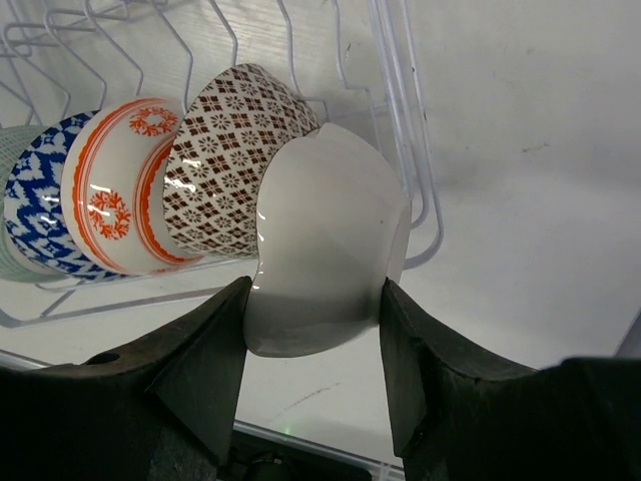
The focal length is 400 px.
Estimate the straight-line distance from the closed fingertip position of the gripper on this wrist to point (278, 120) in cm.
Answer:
8.8

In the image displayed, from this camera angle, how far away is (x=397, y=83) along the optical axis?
0.278 m

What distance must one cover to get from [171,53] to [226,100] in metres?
0.153

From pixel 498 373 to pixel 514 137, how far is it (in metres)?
0.254

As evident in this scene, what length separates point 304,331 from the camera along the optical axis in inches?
5.03

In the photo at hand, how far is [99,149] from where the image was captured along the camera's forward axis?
0.199m

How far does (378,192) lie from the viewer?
0.135m

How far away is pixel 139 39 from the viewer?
0.296 m

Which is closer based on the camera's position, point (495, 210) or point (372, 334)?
point (495, 210)

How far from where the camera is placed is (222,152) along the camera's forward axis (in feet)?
0.591

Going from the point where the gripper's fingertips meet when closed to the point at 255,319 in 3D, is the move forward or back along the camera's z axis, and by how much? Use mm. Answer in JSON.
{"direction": "back", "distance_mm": 22}

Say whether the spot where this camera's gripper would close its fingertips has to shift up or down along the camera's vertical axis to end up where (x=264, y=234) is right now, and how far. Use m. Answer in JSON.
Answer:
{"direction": "up", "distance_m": 0.019}

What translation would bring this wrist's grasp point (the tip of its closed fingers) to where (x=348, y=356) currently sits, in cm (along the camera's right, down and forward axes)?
(2.3, 9.1, 21.6)

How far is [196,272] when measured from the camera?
0.360 metres

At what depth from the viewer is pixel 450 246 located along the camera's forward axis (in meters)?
0.313

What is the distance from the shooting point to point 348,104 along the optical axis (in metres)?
0.288

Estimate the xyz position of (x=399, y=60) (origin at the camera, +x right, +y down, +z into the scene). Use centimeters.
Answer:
(4.9, -12.3, 27.2)

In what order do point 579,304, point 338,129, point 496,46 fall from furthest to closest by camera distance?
point 579,304 → point 496,46 → point 338,129

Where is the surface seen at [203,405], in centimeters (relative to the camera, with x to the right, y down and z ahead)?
(-3.1, 4.1, 9.7)

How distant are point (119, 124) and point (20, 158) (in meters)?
0.060

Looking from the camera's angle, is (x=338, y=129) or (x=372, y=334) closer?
(x=338, y=129)

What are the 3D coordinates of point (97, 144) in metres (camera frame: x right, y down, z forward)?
(-0.118, -0.048, 0.199)

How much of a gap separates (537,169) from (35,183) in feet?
1.039

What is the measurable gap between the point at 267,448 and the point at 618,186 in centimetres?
39.9

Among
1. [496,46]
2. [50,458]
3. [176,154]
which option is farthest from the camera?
[496,46]

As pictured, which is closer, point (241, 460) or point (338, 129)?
point (338, 129)

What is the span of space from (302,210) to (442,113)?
19.8 cm
